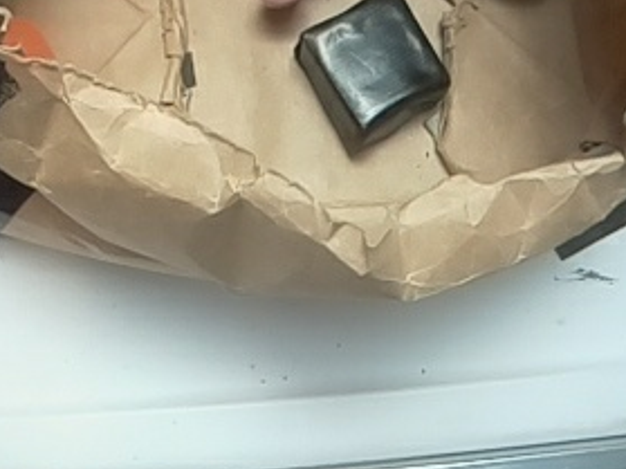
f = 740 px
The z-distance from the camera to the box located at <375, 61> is 10.9 inches.
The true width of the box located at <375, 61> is 1.8 inches.
